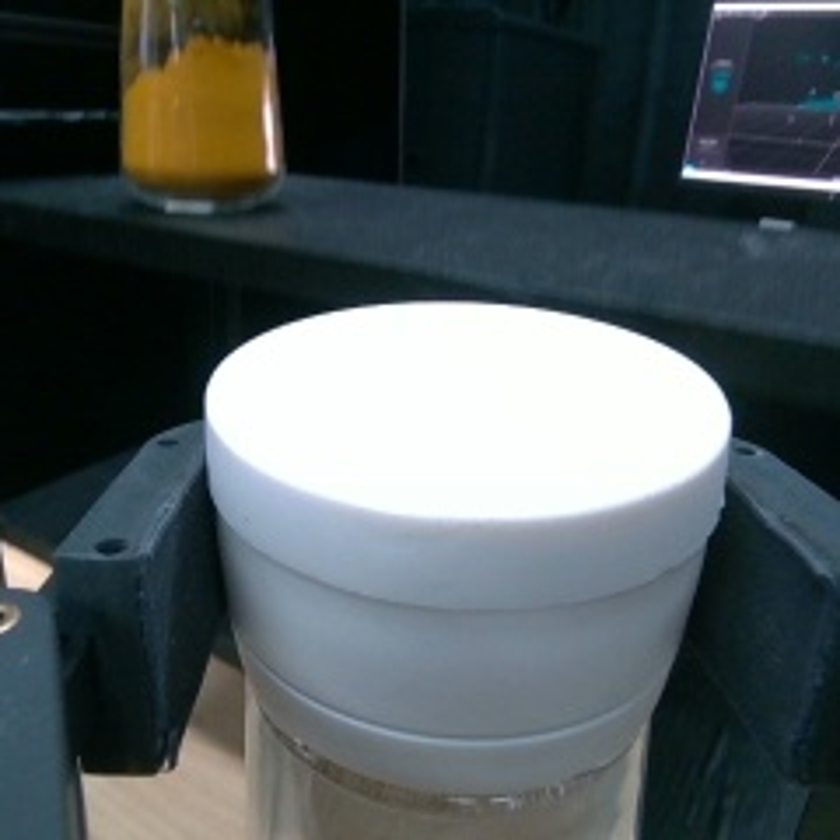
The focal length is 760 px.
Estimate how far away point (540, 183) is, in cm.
175.7
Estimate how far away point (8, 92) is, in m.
1.039
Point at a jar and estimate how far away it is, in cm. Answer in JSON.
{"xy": [201, 99], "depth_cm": 26.3}
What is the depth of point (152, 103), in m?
0.266
